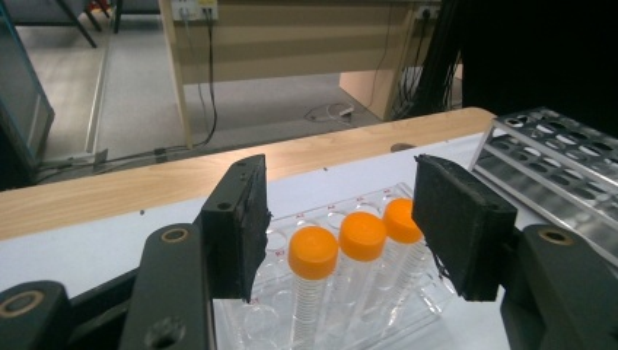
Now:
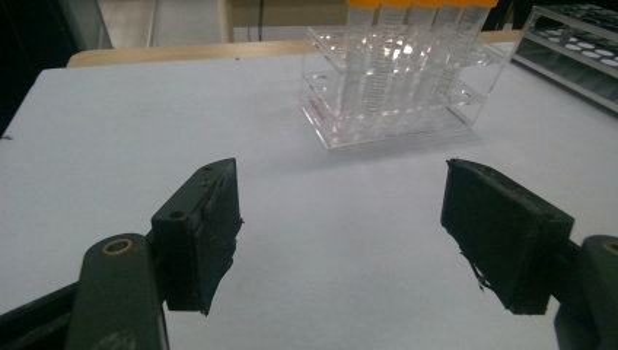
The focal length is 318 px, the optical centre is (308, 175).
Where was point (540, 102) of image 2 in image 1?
hidden
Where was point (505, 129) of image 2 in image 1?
[477, 307]
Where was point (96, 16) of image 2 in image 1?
[29, 79]
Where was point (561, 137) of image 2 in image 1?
hidden
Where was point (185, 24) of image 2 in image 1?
[137, 74]
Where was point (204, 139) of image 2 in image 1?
out of view
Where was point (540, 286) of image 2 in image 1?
on the gripper
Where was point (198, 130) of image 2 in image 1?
out of view
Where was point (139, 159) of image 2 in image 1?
out of view
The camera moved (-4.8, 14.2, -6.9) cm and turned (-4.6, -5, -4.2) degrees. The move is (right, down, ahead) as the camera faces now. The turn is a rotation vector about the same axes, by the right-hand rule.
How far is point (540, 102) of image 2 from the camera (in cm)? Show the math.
In image 1: hidden, so can't triangulate
Depth ≈ 36.5 cm
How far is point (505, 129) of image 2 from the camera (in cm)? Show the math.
In image 1: (477, 307)
Lens distortion: small
With the camera's turn undone = (477, 307) rotated by (4.6, 5, 4.2) degrees = (499, 297)
Shift in y = 297 - 129 = 168 px
Pixels from centre = 297 - 175 = 122 px
Depth = (focal length * move down - pixels from centre * move ahead) / shift = (318 * 14.2 - 122 * (-6.9)) / 168 = (4515.6 - (-841.8)) / 168 = 5357.4 / 168 = 31.9 cm
